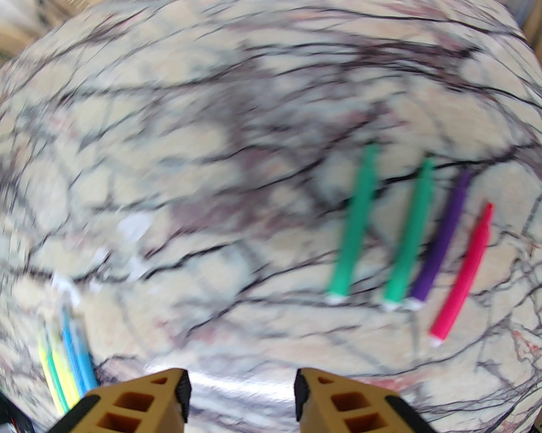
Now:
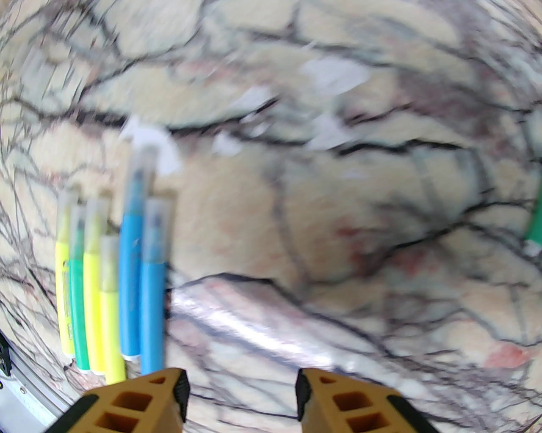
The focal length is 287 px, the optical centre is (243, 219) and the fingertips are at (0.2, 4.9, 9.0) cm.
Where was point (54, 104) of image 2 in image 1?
[16, 264]
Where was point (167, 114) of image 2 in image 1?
[68, 270]
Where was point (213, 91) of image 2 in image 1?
[83, 254]
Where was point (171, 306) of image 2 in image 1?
[99, 377]
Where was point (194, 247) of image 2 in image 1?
[98, 343]
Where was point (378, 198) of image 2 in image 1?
[172, 300]
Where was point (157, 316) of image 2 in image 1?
[93, 384]
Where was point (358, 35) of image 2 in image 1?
[145, 187]
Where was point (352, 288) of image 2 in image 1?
[176, 356]
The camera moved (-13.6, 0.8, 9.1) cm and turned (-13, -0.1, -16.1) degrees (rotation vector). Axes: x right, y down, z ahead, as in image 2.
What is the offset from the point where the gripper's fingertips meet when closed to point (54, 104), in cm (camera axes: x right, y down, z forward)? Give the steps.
Match in image 1: (16, 264)
Lens distortion: too large to triangulate
Depth by eye ≈ 18.3 cm
Right of the camera ≈ -16.0 cm
Down from the camera ≈ -9.7 cm
Offset = (right, down, depth) - fingertips = (-16.0, -9.7, 18.3) - (0.2, 4.9, 9.0) = (-16.2, -14.6, 9.3) cm
Between the fingers? no
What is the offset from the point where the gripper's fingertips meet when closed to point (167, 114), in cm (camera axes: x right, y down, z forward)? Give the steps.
Match in image 1: (68, 270)
Lens distortion: too large to triangulate
Depth by eye ≈ 15.9 cm
Right of the camera ≈ -4.6 cm
Down from the camera ≈ -6.3 cm
Offset = (right, down, depth) - fingertips = (-4.6, -6.3, 15.9) - (0.2, 4.9, 9.0) = (-4.8, -11.2, 6.9) cm
Between the fingers? no
